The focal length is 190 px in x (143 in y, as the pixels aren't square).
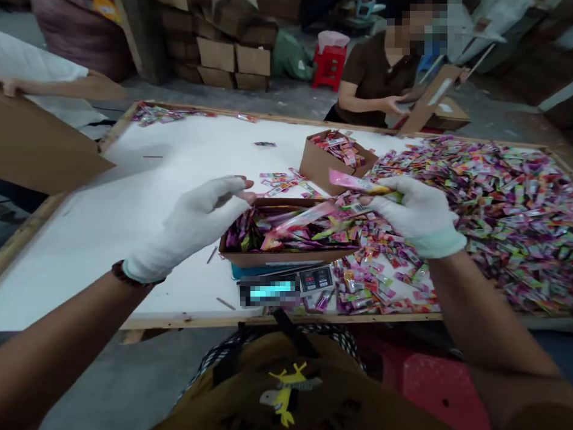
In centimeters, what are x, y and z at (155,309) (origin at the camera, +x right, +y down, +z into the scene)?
(-35.7, 34.5, 57.2)

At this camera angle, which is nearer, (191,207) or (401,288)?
(191,207)

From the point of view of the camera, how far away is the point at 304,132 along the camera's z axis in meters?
0.988

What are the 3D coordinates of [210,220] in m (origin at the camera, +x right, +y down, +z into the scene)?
(-0.079, 0.007, 0.212)

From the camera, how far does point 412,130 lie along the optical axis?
0.974 metres

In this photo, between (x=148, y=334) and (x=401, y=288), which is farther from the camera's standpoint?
(x=401, y=288)

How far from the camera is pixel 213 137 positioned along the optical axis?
93.2 cm

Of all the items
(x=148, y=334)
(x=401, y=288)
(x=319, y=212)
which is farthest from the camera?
(x=401, y=288)

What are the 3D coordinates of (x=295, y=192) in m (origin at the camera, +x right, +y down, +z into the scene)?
(0.038, -0.124, 0.807)

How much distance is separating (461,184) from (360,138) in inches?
25.18

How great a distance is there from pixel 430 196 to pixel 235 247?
0.314 metres

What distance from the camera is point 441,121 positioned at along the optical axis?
1210 mm

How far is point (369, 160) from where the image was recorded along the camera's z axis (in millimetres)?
675

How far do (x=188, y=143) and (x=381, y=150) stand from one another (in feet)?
3.193

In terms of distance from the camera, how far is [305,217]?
0.916 ft

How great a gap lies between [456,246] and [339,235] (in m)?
0.189

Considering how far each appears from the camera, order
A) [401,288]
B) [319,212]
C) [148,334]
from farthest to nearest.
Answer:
[401,288]
[148,334]
[319,212]

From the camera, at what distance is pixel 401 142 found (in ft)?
3.461

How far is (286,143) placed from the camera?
3.084 feet

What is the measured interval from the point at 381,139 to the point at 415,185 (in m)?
1.101

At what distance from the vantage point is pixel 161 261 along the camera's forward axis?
0.666 feet

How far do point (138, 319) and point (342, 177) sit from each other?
0.712 meters
